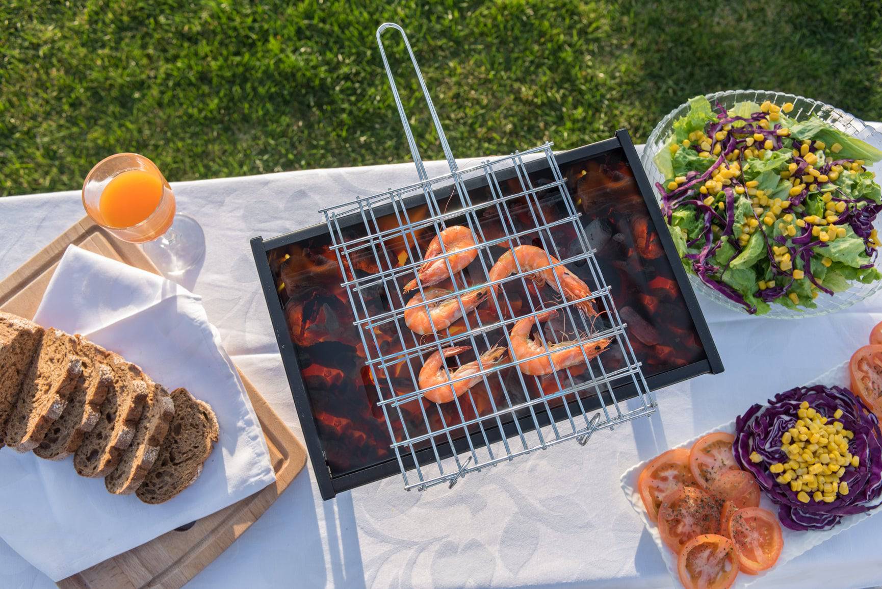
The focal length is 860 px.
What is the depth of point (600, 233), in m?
0.90
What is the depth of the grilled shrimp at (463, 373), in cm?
84.6
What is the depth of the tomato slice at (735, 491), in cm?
92.5
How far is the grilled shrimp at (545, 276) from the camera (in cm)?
86.1
